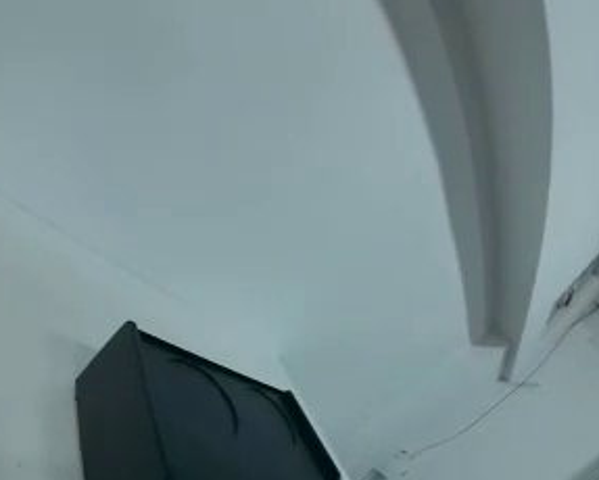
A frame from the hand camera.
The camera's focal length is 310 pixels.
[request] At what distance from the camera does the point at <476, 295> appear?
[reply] 1.092 m.
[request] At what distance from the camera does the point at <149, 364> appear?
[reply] 0.191 m.
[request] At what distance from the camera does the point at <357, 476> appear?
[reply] 1.619 m.
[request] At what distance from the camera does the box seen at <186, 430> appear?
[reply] 0.164 m.
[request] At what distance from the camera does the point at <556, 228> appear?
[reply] 0.735 m.
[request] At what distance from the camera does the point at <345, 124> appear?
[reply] 0.510 m.
